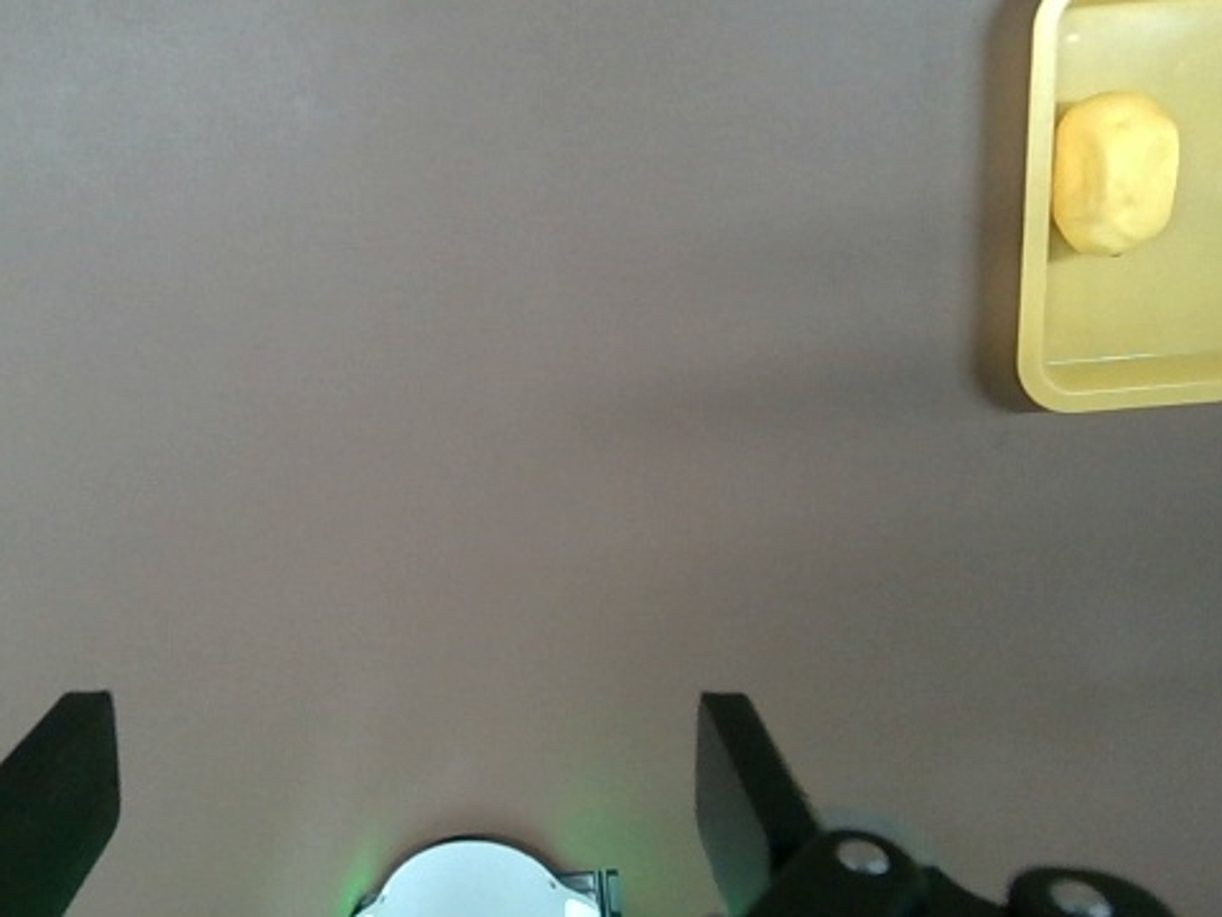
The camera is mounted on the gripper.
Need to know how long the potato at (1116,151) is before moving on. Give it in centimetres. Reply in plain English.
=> 9.1 centimeters end to end.
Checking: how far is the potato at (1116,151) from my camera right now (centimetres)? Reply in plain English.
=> Around 54.9 centimeters.
